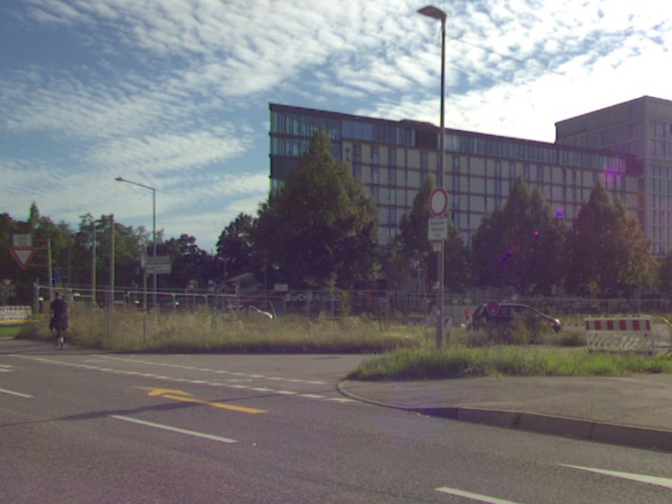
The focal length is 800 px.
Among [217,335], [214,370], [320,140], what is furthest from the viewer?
[320,140]

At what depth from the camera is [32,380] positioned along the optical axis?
16.9 metres

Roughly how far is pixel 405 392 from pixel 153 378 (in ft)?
22.8

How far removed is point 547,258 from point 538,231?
8.24 feet

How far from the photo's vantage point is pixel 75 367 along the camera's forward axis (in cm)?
2161

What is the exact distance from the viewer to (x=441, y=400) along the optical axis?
1140cm

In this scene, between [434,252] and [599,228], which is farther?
[599,228]

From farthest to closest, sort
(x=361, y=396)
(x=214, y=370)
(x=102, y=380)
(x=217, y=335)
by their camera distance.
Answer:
(x=217, y=335) → (x=214, y=370) → (x=102, y=380) → (x=361, y=396)

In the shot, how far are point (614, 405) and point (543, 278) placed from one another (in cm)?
6101

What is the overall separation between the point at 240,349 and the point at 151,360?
116 inches

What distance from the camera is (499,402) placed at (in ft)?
34.7

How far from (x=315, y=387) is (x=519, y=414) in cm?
672

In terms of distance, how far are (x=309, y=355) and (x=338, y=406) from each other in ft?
49.3

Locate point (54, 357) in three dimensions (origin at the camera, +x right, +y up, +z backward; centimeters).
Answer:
(-824, -307, -2507)

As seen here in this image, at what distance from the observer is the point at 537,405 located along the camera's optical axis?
9.54 meters

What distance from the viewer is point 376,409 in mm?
10968

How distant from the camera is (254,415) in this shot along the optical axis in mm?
10327

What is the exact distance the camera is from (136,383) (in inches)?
629

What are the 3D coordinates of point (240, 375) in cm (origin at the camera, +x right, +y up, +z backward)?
(-210, -272, -1838)

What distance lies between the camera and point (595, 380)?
47.2 feet

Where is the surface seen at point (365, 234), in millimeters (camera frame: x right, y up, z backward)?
(2424, 1267, -62085)

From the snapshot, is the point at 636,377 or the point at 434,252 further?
the point at 434,252

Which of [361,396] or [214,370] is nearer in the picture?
[361,396]
